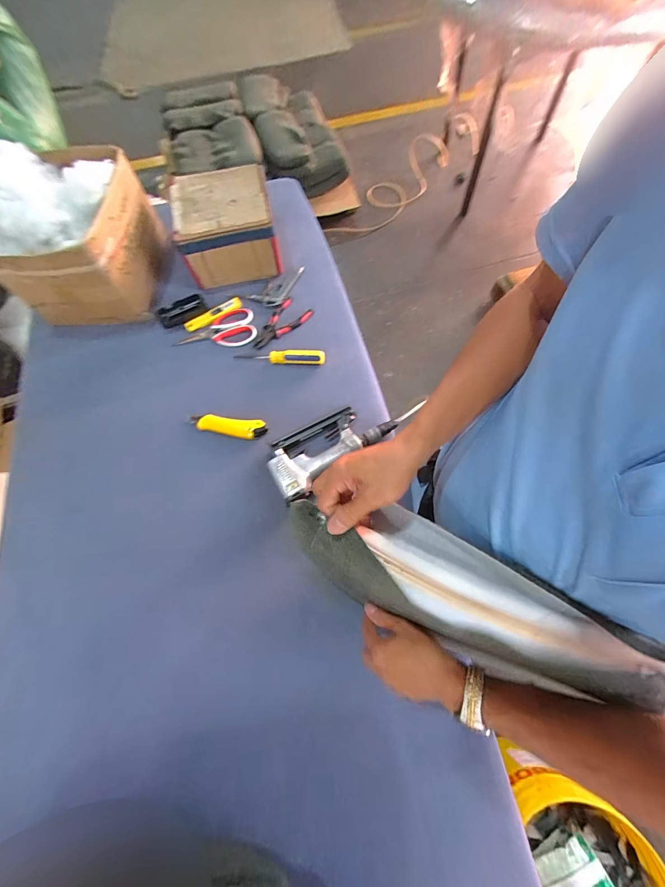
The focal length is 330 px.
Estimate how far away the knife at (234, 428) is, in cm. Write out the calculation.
Edges: (190, 421), (267, 429)
True size parallel to the image plane ≈ 15.4 cm
Apparent size = sqrt((267 - 190)^2 + (429 - 421)^2) = 77 px
Distance = focal length * true size / apparent size = 330 * 15.4 / 77 = 66.0 cm
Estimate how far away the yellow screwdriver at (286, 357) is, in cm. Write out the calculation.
Edges: (238, 355), (326, 358)
True size parallel to the image plane ≈ 18.9 cm
Apparent size = sqrt((326 - 238)^2 + (358 - 355)^2) = 88 px
Distance = focal length * true size / apparent size = 330 * 18.9 / 88 = 70.9 cm
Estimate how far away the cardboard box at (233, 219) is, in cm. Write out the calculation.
Edges: (214, 171), (233, 286)
True size parallel to the image plane ≈ 27.5 cm
Apparent size = sqrt((233 - 214)^2 + (286 - 171)^2) = 117 px
Distance = focal length * true size / apparent size = 330 * 27.5 / 117 = 77.6 cm
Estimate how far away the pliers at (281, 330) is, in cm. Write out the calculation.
Edges: (252, 345), (313, 310)
True size parallel to the image plane ≈ 15.9 cm
Apparent size = sqrt((313 - 252)^2 + (345 - 310)^2) = 70 px
Distance = focal length * true size / apparent size = 330 * 15.9 / 70 = 75.0 cm
